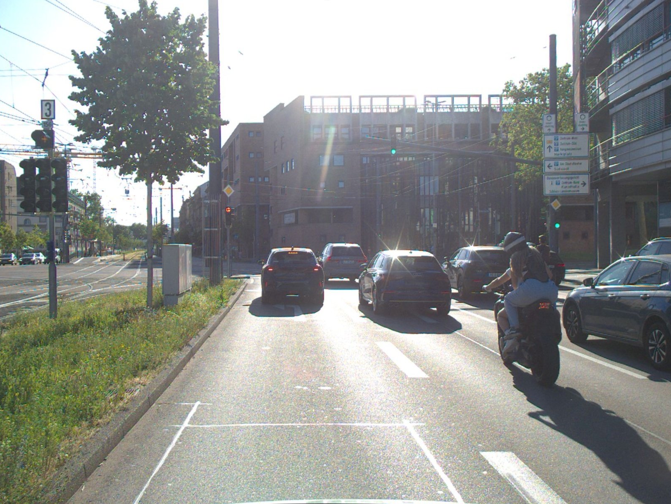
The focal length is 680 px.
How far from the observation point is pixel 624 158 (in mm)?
30555

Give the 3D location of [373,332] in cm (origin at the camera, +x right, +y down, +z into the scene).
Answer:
(68, 136, 1207)

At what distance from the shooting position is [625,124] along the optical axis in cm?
3072

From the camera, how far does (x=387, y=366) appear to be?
28.6 feet

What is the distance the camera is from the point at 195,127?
12989mm

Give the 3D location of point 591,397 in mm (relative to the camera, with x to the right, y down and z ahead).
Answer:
(2658, 1436, 7087)

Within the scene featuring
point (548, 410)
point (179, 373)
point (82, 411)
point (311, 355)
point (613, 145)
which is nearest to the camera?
point (82, 411)

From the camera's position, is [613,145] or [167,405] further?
[613,145]

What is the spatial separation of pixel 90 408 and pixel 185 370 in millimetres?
2517

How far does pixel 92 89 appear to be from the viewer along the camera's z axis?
1262cm

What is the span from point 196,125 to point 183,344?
4928 mm

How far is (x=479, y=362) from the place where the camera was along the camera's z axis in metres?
9.21

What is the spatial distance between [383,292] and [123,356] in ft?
24.8

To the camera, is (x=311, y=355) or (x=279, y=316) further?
(x=279, y=316)

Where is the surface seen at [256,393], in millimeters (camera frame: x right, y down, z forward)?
(-833, 1424, 7160)

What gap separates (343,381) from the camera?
309 inches

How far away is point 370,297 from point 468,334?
16.3 ft

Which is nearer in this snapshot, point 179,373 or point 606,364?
point 179,373

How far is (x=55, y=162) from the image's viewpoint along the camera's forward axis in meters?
14.4

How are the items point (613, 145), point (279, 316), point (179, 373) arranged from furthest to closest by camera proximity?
point (613, 145) → point (279, 316) → point (179, 373)

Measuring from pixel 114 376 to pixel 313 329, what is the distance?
6.10 m

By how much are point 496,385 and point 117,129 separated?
8.70m

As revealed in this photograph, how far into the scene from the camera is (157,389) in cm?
672
